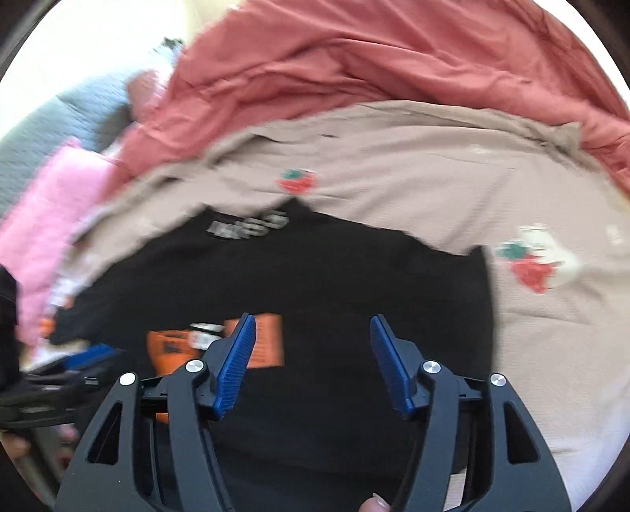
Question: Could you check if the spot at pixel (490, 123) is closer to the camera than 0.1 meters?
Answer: no

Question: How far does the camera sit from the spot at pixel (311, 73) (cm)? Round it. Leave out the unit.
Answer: 36

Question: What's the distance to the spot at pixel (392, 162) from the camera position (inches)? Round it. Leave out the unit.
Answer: 11

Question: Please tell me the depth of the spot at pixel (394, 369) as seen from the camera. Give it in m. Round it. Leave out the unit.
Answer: 0.08

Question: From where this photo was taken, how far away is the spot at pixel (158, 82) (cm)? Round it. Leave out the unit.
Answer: 67

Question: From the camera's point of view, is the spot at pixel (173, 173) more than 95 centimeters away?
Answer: no

